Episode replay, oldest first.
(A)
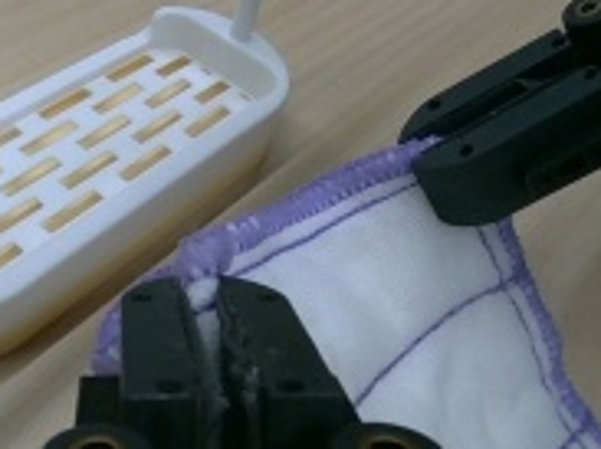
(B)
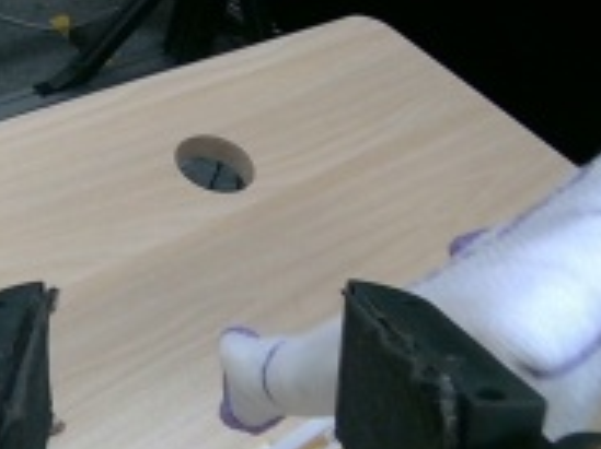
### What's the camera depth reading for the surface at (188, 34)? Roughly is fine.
Around 1525 mm.

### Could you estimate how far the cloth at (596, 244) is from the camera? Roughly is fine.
Around 144 mm.

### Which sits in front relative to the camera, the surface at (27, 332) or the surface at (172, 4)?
The surface at (27, 332).

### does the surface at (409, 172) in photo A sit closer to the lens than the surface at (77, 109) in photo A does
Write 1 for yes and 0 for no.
1

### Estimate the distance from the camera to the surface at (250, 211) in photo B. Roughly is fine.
Around 415 mm.

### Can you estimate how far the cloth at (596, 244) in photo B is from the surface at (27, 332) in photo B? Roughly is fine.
Around 106 mm.

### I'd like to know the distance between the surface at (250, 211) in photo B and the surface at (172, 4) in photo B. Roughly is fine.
Around 1331 mm.

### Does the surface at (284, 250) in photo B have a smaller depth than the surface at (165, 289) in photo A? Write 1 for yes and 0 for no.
0

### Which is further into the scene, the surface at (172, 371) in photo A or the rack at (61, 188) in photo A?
The rack at (61, 188) in photo A.

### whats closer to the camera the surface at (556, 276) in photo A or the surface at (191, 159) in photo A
The surface at (191, 159) in photo A.

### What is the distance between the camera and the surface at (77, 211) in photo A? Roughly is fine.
Around 200 mm.

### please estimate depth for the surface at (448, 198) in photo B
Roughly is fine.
Around 491 mm.

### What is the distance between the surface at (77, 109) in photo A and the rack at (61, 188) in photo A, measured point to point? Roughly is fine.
Around 37 mm.

